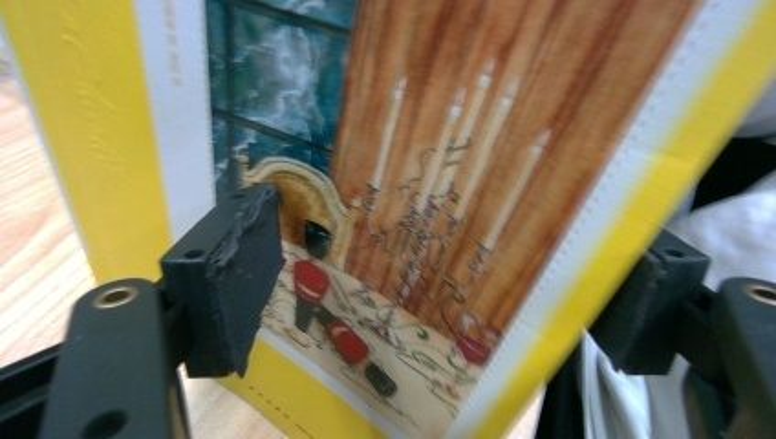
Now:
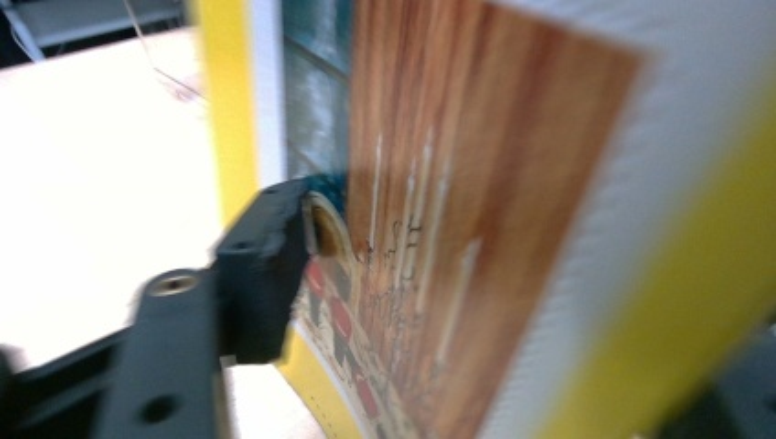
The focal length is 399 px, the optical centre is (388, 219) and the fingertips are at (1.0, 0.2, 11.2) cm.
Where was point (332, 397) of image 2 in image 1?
[288, 377]
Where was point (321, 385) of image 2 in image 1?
[272, 370]
